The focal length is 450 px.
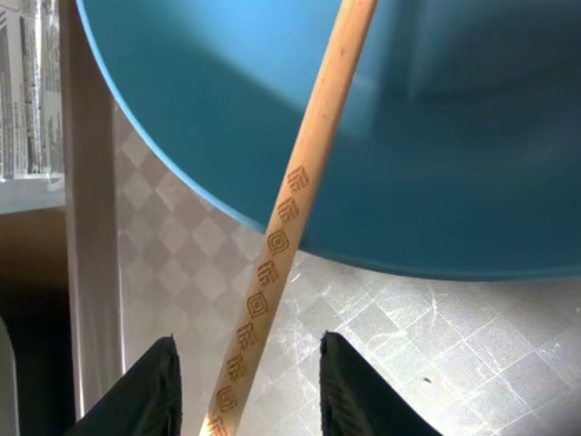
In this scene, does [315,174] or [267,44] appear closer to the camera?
[315,174]

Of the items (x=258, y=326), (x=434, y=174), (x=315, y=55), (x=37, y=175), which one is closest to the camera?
(x=258, y=326)

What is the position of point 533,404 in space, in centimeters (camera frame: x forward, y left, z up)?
(13.4, -6.7, -5.2)

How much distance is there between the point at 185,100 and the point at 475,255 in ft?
0.285

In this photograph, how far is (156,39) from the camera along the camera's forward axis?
13.2 cm

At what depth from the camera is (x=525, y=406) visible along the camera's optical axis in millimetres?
134

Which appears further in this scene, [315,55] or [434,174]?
[315,55]

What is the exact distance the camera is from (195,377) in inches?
7.02

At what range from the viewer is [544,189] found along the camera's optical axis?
0.104 metres

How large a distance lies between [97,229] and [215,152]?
9.2 centimetres

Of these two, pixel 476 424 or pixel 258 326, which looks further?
pixel 476 424

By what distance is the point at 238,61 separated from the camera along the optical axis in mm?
143

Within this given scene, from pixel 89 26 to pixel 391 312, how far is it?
125 millimetres

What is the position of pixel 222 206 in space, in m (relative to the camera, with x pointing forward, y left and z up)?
(0.108, 0.017, 0.003)

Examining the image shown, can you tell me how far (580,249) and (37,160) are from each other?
0.567 feet

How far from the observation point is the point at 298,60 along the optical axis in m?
0.144

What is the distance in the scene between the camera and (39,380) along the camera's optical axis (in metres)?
0.174

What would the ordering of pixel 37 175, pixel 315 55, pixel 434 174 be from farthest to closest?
pixel 37 175
pixel 315 55
pixel 434 174

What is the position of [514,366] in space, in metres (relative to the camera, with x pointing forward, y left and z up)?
(0.134, -0.063, -0.042)

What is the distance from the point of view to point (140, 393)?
0.071 metres

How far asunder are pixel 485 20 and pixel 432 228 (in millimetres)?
64

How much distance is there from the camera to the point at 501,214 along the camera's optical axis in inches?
3.99

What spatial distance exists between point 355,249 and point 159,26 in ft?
0.303
